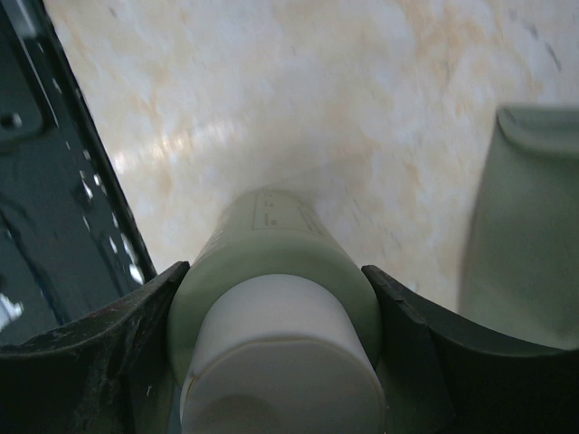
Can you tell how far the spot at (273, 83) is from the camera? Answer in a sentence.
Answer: Its depth is about 207 mm.
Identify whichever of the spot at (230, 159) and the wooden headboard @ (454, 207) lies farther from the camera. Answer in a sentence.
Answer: I'd need a view that shows the wooden headboard, and this one doesn't.
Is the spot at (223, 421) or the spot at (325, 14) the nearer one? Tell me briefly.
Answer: The spot at (223, 421), by the look of it.
